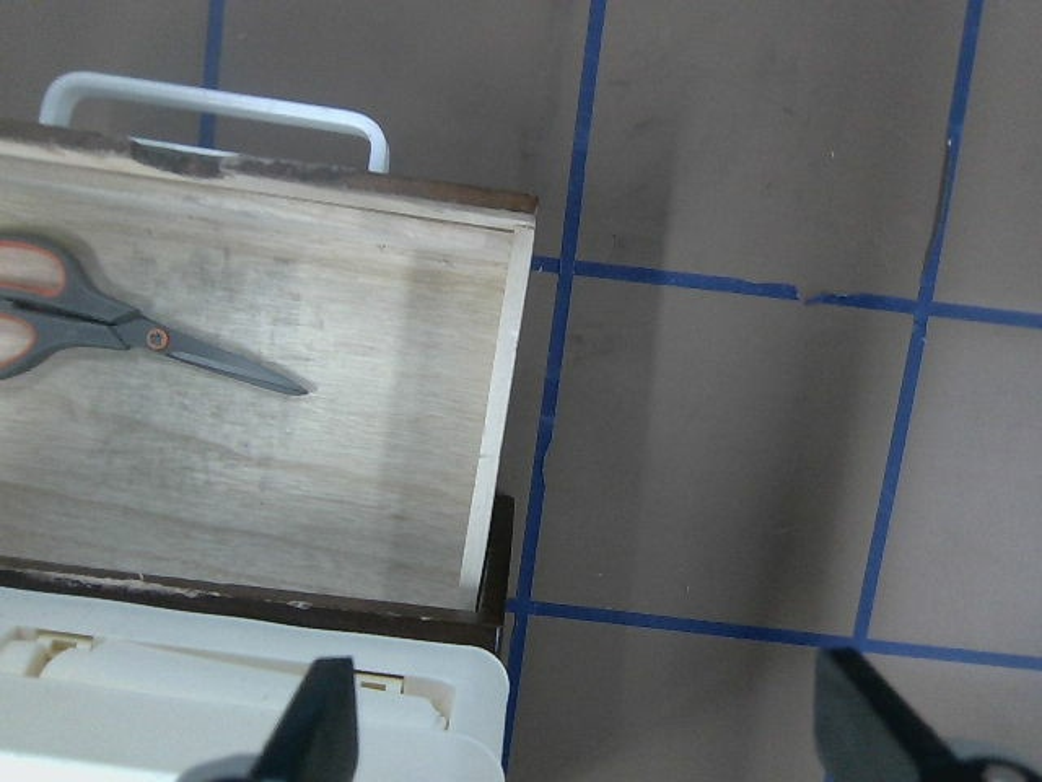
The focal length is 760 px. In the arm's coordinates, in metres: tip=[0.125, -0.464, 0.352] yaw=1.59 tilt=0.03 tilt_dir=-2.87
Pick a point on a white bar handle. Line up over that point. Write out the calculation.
White bar handle: at (70, 88)
Where the gripper would land: (550, 439)
Gap right in the image ≈ -0.226 m
Gap up in the image ≈ 0.193 m
Image right, in the arm's axes = (cos(yaw), sin(yaw)) = (cos(1.59), sin(1.59)) = (-0.019, 1.000)
Image up, in the arm's axes = (-sin(yaw), cos(yaw)) = (-1.000, -0.019)
Move = gap right * image right + gap up * image up = -0.226 * (-0.019, 1.000) + 0.193 * (-1.000, -0.019) = (-0.189, -0.230) m
Target = tip + move = (0.125, -0.464) + (-0.189, -0.230) = (-0.064, -0.694) m
Distance to move = sqrt((-0.189)^2 + (-0.230)^2) = 0.298 m
Already lined up (within 0.02 m)? 0.298 >= 0.02, so no
